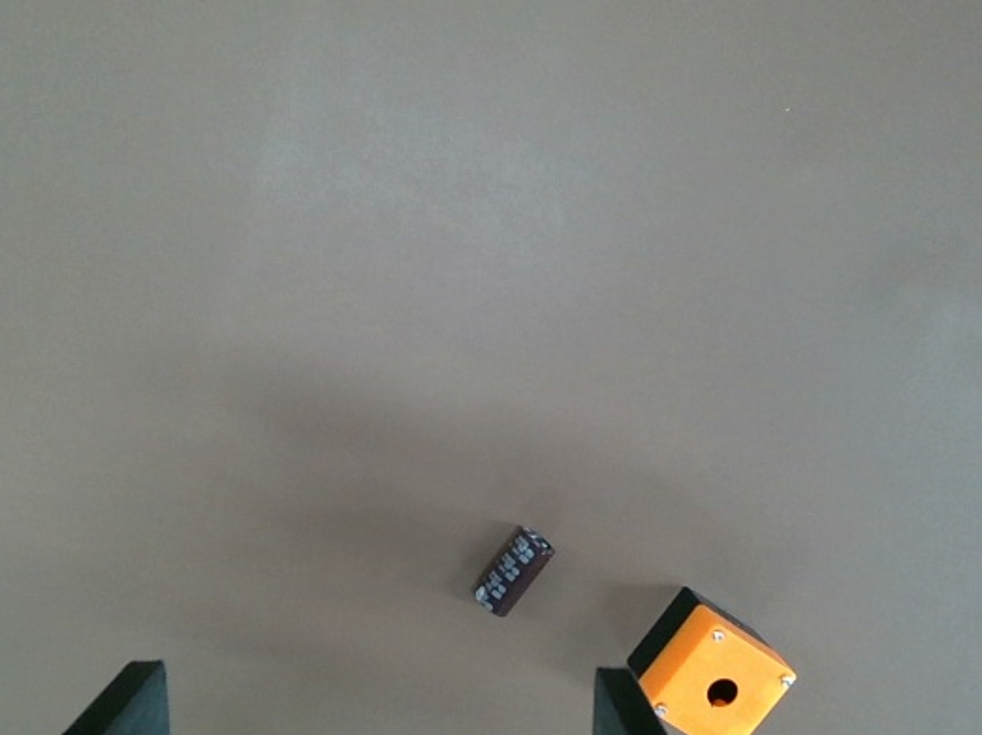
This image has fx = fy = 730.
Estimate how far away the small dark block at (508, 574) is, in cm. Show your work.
Physical size ≈ 6.4 cm
Edges: (484, 606), (539, 534)
Size in pixels = √((539 - 484)² + (606 - 534)²) = 91 px
Distance from the camera = focal length × physical size / size in pixels = 730 × 6.4 / 91 = 51.3 cm
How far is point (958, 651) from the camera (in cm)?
55.2
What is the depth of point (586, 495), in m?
0.530
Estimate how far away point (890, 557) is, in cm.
53.8
